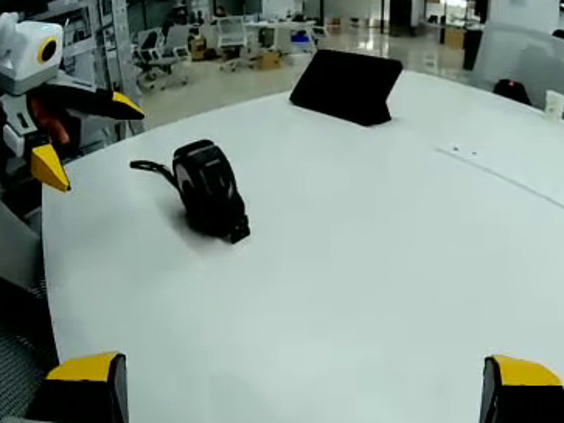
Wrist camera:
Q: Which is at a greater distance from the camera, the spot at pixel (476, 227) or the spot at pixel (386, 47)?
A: the spot at pixel (386, 47)
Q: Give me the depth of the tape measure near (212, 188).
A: 0.310 m
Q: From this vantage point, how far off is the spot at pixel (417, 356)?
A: 0.209 m
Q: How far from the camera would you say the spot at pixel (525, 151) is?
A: 0.485 m
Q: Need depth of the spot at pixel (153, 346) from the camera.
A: 0.228 m
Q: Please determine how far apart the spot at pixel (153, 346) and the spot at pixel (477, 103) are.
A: 0.889 m
